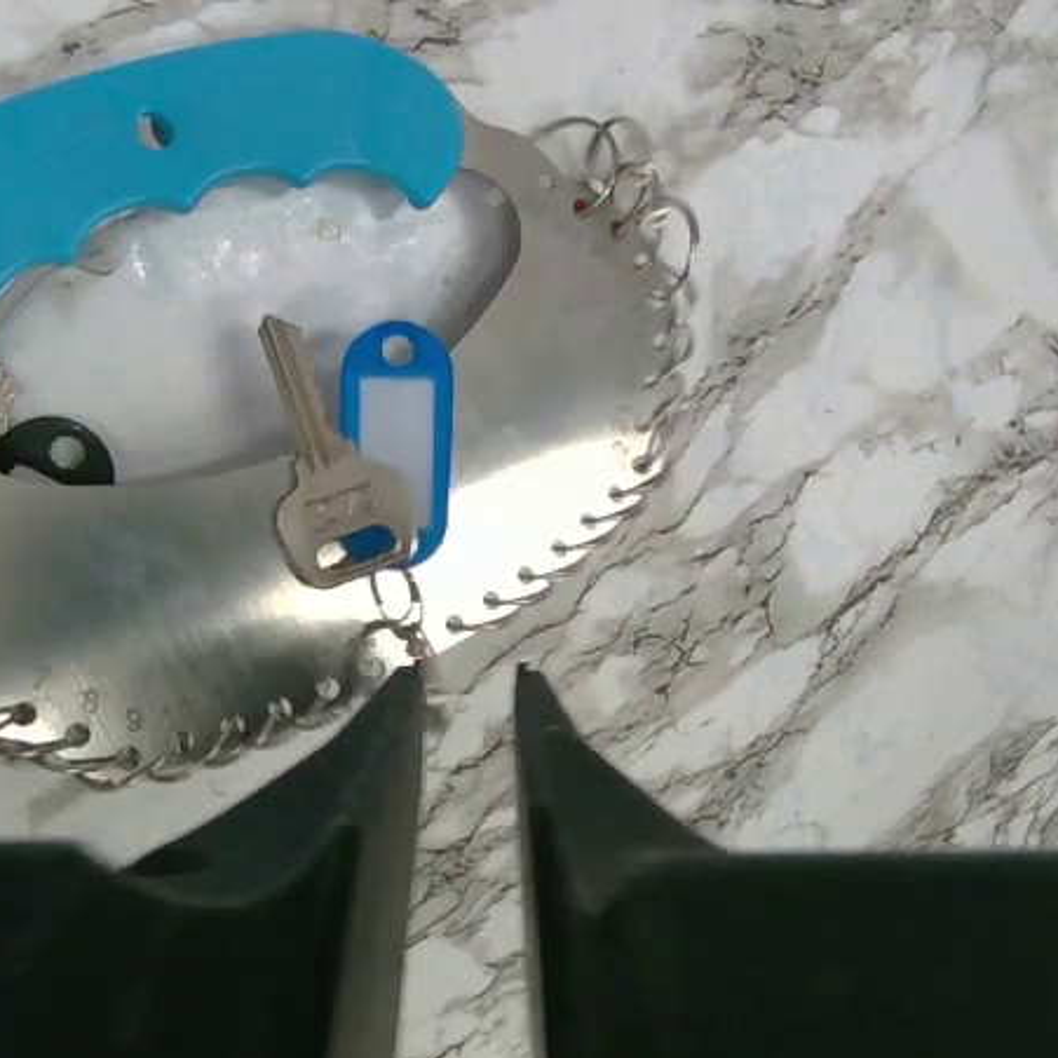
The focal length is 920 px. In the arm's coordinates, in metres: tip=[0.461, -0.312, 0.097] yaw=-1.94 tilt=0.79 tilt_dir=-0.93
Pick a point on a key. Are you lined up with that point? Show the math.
Key: at (348, 493)
Where the gripper would land, going straight down: (343, 601)
Gap right in the picture ≈ 0.001 m
Gap up in the picture ≈ 0.025 m
Picture right, in the arm's axes = (cos(yaw), sin(yaw)) = (cos(-1.94), sin(-1.94)) = (-0.361, -0.933)
Picture up, in the arm's axes = (-sin(yaw), cos(yaw)) = (0.933, -0.361)
Move = gap right * picture right + gap up * picture up = 0.001 * (-0.361, -0.933) + 0.025 * (0.933, -0.361) = (0.023, -0.010) m
New position = tip + move = (0.461, -0.312) + (0.023, -0.010) = (0.484, -0.322) m
Length of the move = sqrt(0.023^2 + (-0.010)^2) = 0.025 m
Lined up (within 0.02 m)? 0.025 >= 0.02, so no
